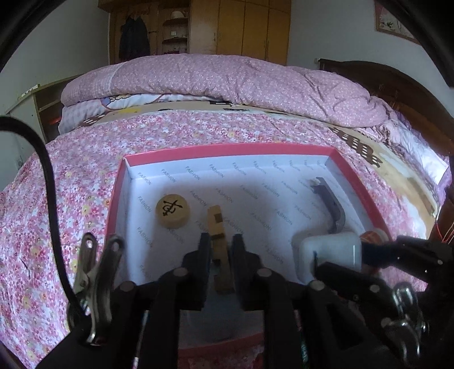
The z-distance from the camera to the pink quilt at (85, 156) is 23.1 centimetres.
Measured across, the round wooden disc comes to 3.0 centimetres.
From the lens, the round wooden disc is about 14.6 centimetres away.
